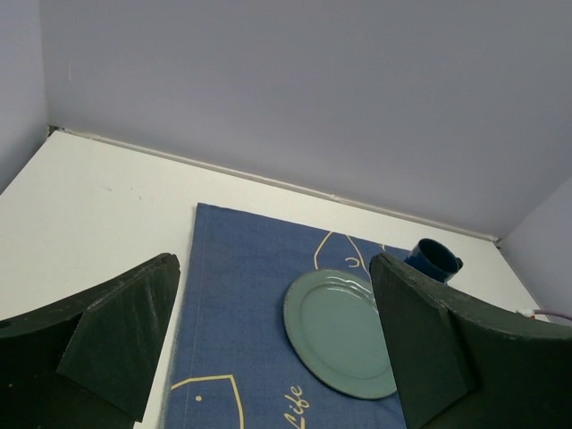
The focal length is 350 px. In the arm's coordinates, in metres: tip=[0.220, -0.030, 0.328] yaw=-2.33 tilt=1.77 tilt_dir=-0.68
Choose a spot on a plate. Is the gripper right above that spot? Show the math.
Plate: pixel (334, 331)
Spot straight below the gripper: below the picture
Gap right in the picture ≈ 0.198 m
Gap up in the picture ≈ 0.204 m
Picture right, in the arm's axes = (cos(yaw), sin(yaw)) = (cos(-2.33), sin(-2.33)) = (-0.688, -0.725)
Picture up, in the arm's axes = (-sin(yaw), cos(yaw)) = (0.725, -0.688)
Move = gap right * picture right + gap up * picture up = 0.198 * (-0.688, -0.725) + 0.204 * (0.725, -0.688) = (0.012, -0.284) m
Goal = tip + move = (0.220, -0.030) + (0.012, -0.284) = (0.232, -0.314) m
Length of the move = sqrt(0.012^2 + (-0.284)^2) = 0.284 m
Lined up (within 0.02 m)? 0.284 >= 0.02, so no
